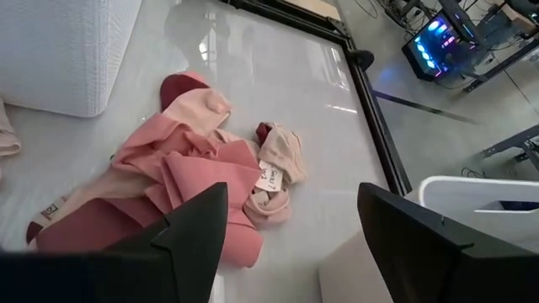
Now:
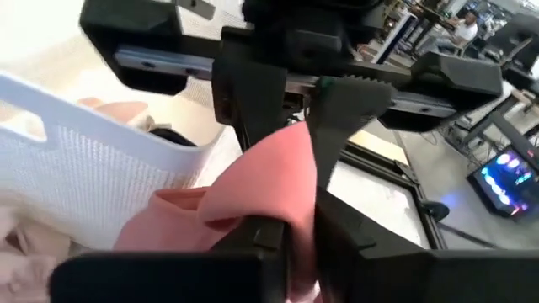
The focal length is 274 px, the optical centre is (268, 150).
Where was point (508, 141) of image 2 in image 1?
[440, 7]
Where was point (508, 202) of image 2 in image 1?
[433, 66]
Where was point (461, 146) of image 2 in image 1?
[400, 18]
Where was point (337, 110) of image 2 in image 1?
out of view
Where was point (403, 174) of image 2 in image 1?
[335, 29]
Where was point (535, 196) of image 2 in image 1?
[454, 59]
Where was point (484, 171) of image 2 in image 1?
[417, 39]
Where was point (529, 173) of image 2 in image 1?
[453, 36]
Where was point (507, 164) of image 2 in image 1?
[436, 29]
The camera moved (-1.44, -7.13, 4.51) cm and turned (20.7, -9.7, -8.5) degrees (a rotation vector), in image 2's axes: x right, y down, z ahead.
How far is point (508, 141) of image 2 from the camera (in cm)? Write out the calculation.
In image 1: (440, 7)
Lens distortion: small
Without the rotation = (440, 7) rotated by (-20.7, 9.7, 8.5) degrees = (503, 136)
Parallax in x = 503 − 508 = -5 px, too small to triangulate
Depth by eye ≈ 282.8 cm
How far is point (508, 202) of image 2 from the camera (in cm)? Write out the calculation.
In image 1: (433, 66)
Lens distortion: small
Without the rotation = (433, 66) rotated by (-20.7, 9.7, 8.5) degrees = (502, 194)
Parallax in y = 194 − 202 = -8 px, too small to triangulate
Depth by eye ≈ 245.9 cm
